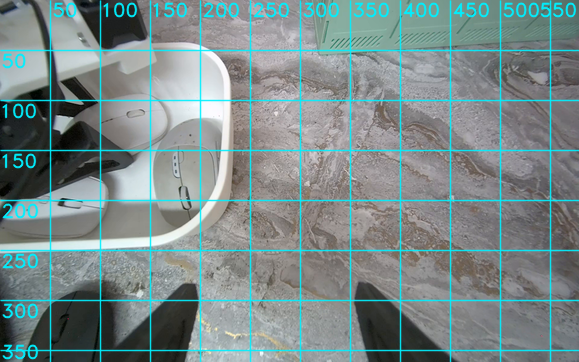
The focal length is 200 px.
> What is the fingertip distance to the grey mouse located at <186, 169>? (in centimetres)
~12.7 cm
